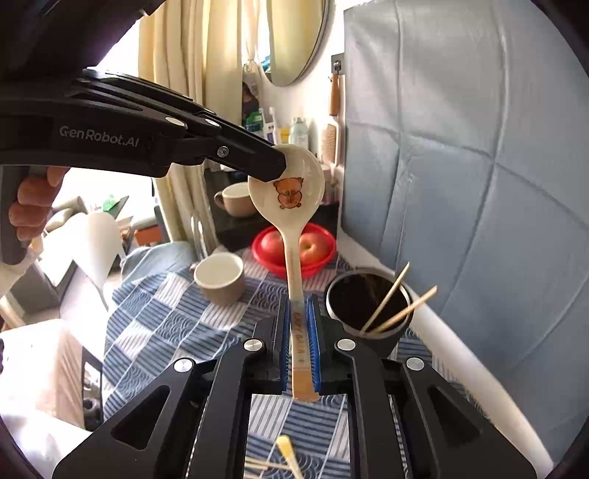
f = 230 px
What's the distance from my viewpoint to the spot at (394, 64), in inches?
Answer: 11.4 in
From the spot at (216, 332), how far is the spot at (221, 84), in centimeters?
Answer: 101.0 cm
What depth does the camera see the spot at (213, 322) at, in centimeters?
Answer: 39.7 cm
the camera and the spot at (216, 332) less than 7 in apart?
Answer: nope
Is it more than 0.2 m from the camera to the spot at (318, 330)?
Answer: nope
